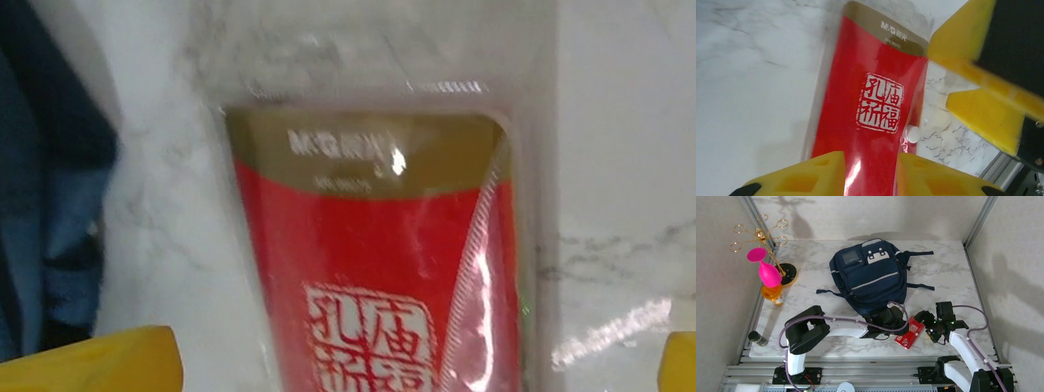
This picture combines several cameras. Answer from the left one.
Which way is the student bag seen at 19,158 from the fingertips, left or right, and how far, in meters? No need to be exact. 0.12 m left
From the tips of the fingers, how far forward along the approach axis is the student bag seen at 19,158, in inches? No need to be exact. 3 in
